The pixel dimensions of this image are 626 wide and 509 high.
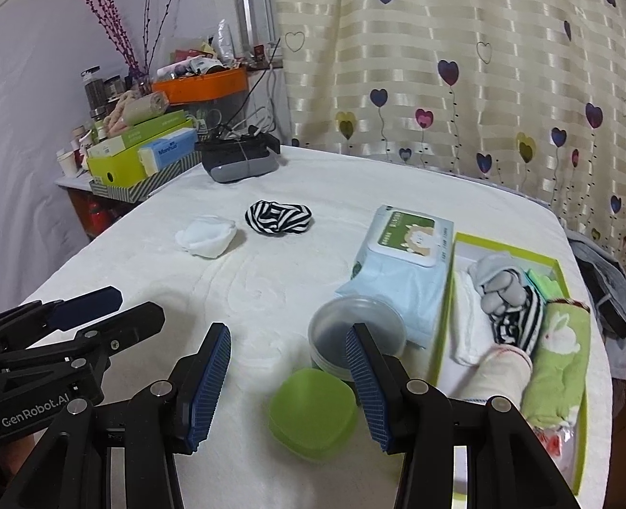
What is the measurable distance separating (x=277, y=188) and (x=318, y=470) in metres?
0.428

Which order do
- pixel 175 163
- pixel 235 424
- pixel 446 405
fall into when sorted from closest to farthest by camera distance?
pixel 446 405 < pixel 235 424 < pixel 175 163

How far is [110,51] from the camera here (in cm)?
76.9

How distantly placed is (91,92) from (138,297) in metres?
1.060

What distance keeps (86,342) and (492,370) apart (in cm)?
24.9

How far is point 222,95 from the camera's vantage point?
742 mm

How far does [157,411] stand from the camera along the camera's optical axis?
0.063m

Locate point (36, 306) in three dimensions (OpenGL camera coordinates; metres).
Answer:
(-0.192, -0.037, -0.137)

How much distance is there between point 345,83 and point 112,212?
39.28 inches

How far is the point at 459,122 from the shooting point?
0.617 m

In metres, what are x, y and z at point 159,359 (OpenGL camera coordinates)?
(-0.146, -0.101, -0.243)

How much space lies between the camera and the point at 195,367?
3.31 inches

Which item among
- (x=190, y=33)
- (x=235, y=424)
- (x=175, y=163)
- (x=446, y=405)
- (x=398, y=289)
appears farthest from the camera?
(x=190, y=33)

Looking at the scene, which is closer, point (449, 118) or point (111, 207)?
point (449, 118)

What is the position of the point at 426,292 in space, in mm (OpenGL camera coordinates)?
(94, -31, -230)

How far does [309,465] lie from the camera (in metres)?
0.174

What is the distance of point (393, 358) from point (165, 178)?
64.0cm

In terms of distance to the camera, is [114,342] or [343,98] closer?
[114,342]

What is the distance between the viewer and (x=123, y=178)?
553 mm

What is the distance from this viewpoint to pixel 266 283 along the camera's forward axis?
32.3cm

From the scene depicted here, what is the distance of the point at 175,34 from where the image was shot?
763 mm

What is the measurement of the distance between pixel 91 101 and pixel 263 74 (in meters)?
0.711

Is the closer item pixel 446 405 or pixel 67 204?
pixel 446 405
